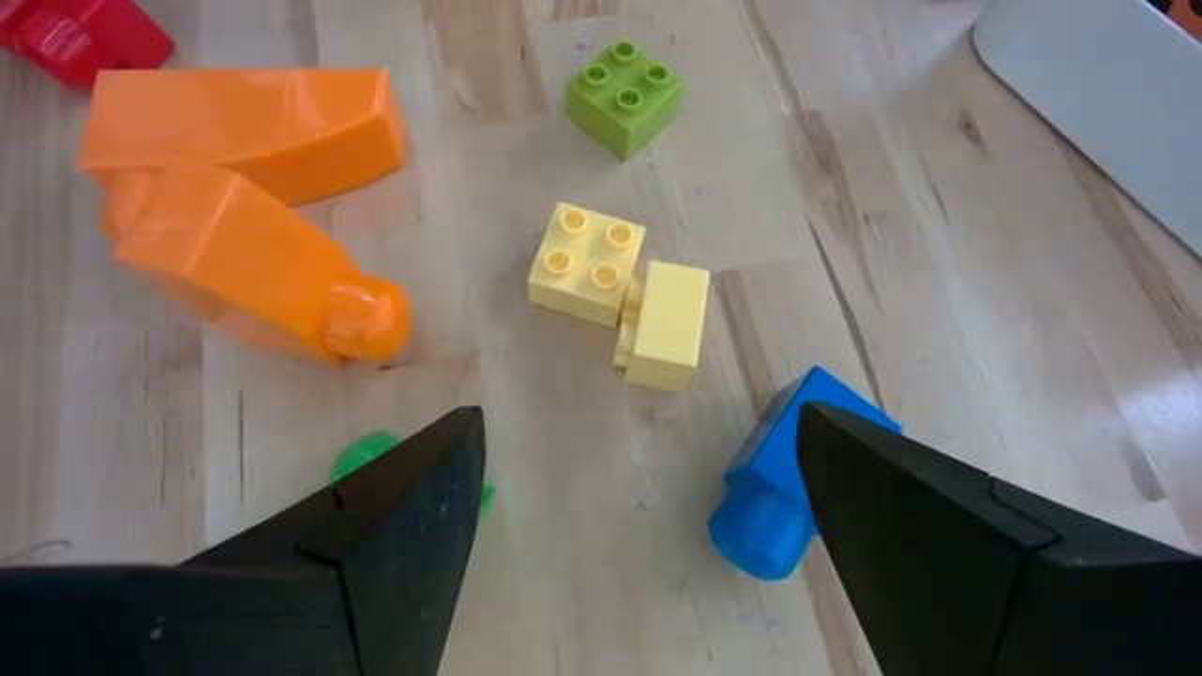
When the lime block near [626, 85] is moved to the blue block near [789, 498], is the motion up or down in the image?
down

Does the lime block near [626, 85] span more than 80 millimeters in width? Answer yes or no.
no

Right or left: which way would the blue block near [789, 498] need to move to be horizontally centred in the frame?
left

